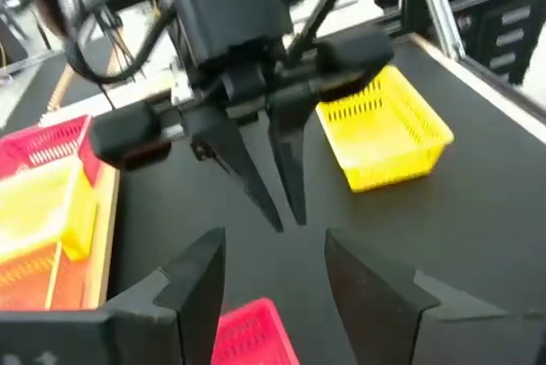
how far left or right do the fingers have to go to be in line with the orange basket at (34,283)
A rough figure will do.

Left by 9 inches.

to point at the red basket at (254,342) how must the gripper move in left right and up down
A rough figure will do.

Left by 0 inches / down by 7 inches.

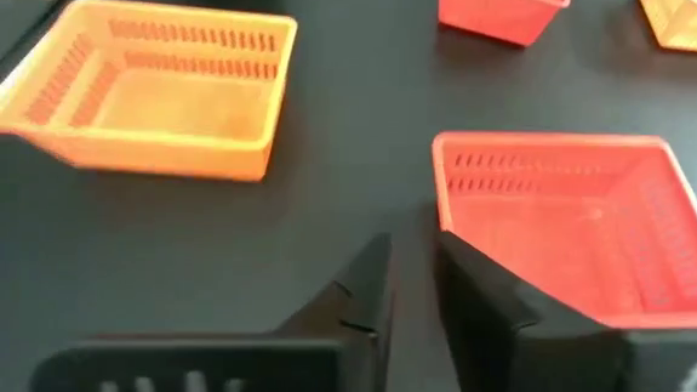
how far left or right do the fingers have to go to be in line with the red basket at (502,4)
A rough figure will do.

Right by 3 inches.

to point at the orange basket at (147,92) how must the gripper move in left right and up down
A rough figure will do.

Left by 8 inches / up by 1 inch.

